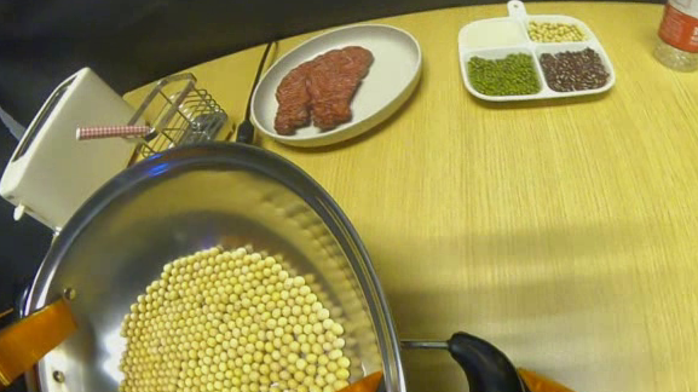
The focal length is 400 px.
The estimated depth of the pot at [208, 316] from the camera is 0.219m.
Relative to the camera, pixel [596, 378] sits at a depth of 0.193m.
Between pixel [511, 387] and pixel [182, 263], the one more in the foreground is pixel [511, 387].
